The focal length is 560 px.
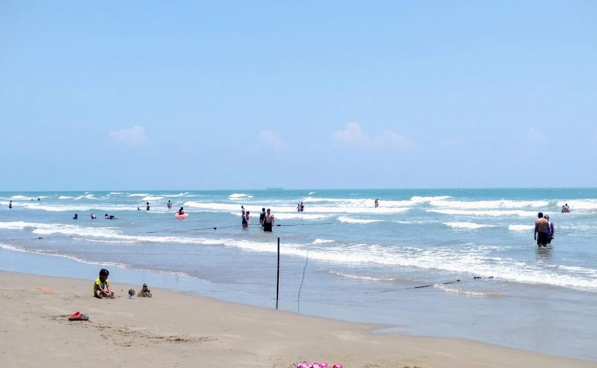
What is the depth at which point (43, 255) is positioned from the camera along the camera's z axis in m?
19.1

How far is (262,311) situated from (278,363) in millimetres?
3598

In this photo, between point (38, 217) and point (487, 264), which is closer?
point (487, 264)

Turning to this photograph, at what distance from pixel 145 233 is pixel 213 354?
22.1 m

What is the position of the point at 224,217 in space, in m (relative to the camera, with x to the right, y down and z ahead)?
(-5.68, 2.55, 43.48)

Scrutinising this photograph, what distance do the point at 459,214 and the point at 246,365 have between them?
3686cm

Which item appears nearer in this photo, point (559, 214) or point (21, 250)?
point (21, 250)

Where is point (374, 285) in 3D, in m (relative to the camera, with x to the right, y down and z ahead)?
(1.77, 2.36, 13.14)

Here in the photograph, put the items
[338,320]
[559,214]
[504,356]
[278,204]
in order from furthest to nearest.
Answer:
[278,204]
[559,214]
[338,320]
[504,356]

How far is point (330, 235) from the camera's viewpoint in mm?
25414

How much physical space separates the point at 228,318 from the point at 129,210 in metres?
48.1

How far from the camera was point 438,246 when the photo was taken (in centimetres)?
2015

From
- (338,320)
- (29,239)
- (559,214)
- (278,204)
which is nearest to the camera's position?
(338,320)

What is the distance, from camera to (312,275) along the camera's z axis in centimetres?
1461

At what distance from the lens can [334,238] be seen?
2385cm

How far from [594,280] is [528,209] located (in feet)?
121

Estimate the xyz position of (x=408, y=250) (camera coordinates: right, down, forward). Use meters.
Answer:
(3.74, 2.27, 19.09)

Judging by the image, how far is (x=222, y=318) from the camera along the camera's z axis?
9.20 m

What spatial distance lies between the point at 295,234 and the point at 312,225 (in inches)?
219

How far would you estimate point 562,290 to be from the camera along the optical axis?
1201 cm

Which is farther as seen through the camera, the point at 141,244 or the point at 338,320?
the point at 141,244

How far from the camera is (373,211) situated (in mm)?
49891

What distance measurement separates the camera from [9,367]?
224 inches
